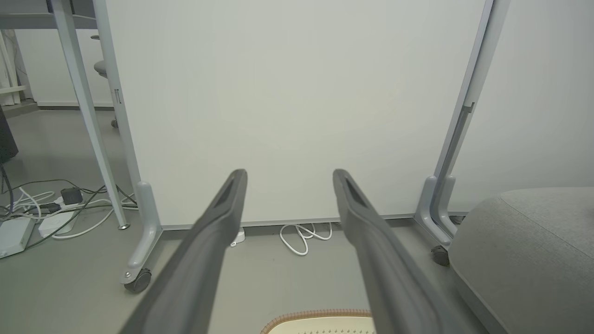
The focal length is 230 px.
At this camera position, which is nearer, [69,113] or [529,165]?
[529,165]

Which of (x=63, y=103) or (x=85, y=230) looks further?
(x=63, y=103)

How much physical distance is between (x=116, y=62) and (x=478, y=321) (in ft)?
3.696

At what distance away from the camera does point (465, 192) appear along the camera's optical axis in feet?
2.809

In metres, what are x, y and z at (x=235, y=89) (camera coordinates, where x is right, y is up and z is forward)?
(-0.165, 0.186, 0.597)

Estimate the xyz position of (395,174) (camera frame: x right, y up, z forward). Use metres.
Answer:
(0.338, -0.051, 0.775)

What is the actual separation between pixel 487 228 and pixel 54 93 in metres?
3.755

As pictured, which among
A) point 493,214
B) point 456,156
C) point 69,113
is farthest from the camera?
point 69,113

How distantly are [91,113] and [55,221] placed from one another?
0.473 metres

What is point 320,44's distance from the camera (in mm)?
582

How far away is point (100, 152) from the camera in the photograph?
0.724 meters

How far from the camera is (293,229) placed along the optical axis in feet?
2.824

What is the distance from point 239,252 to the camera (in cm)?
75.1

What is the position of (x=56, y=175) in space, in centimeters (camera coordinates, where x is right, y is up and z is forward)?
(-130.7, -8.6, 116.2)

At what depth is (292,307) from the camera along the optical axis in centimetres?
58.7

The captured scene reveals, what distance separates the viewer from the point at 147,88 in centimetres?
56.9

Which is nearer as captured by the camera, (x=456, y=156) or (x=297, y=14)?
(x=297, y=14)

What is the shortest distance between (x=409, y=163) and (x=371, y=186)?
15.0 cm

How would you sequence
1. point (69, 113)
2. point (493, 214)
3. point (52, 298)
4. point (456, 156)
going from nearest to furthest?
point (493, 214)
point (52, 298)
point (456, 156)
point (69, 113)

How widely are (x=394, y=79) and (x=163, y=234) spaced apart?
0.926 meters

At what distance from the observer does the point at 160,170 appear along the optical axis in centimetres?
66.1

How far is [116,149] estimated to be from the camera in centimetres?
152.3

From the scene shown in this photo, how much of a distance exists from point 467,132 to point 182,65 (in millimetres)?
890
